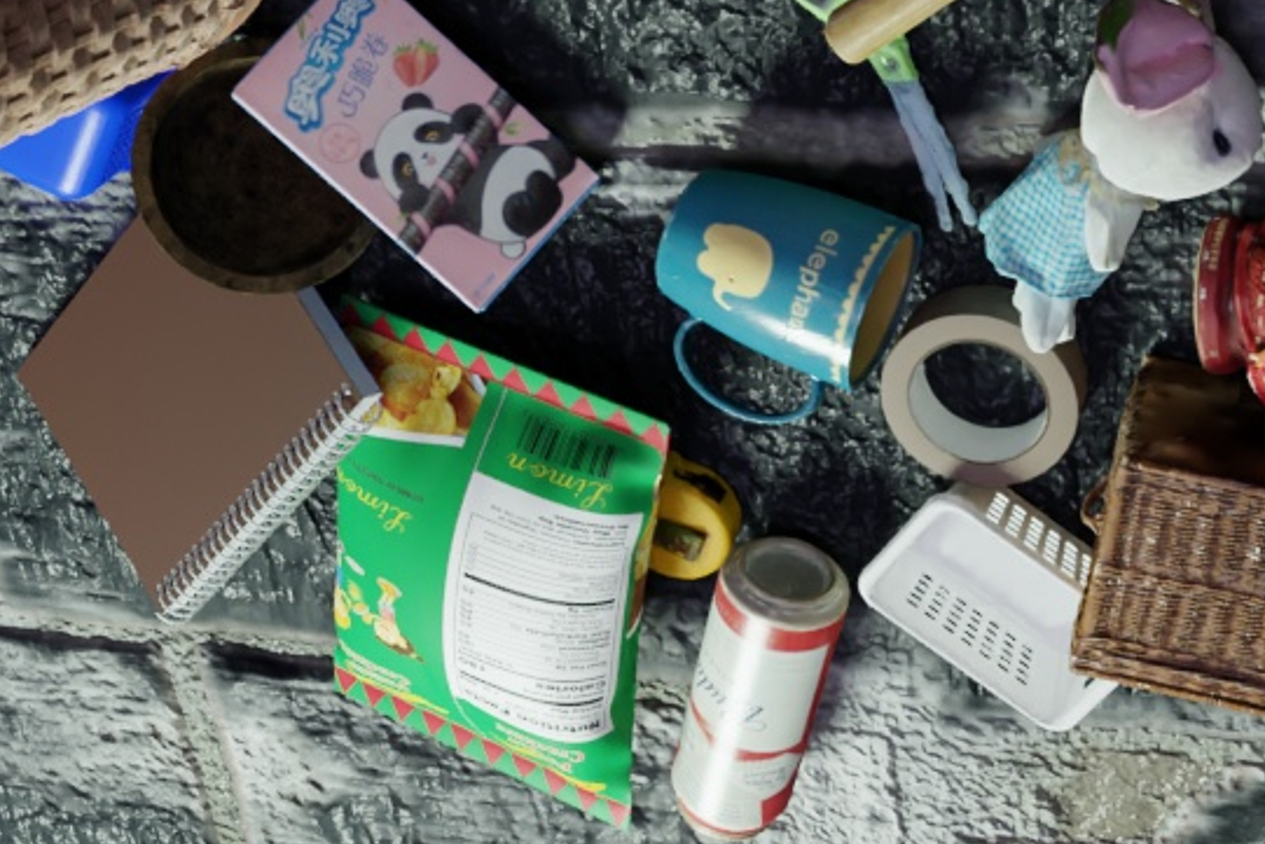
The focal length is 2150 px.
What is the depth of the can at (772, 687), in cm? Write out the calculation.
Edges: (799, 538), (711, 836)
Actual size ≈ 16.2 cm
Apparent size = √((799 − 711)² + (836 − 538)²) = 311 px
Distance = focal length × actual size ÷ apparent size = 2150 × 16.2 ÷ 311 = 112.0 cm
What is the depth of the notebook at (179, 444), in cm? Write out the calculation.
Edges: (318, 294), (108, 530)
Actual size ≈ 16.4 cm
Apparent size = √((318 − 108)² + (530 − 294)²) = 316 px
Distance = focal length × actual size ÷ apparent size = 2150 × 16.4 ÷ 316 = 111.6 cm
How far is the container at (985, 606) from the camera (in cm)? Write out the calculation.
Edges: (894, 535), (1113, 689)
Actual size ≈ 13.1 cm
Apparent size = √((1113 − 894)² + (689 − 535)²) = 268 px
Distance = focal length × actual size ÷ apparent size = 2150 × 13.1 ÷ 268 = 105.1 cm
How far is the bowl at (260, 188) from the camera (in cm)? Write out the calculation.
Edges: (175, 72), (311, 287)
Actual size ≈ 12.3 cm
Apparent size = √((311 − 175)² + (287 − 72)²) = 254 px
Distance = focal length × actual size ÷ apparent size = 2150 × 12.3 ÷ 254 = 104.1 cm
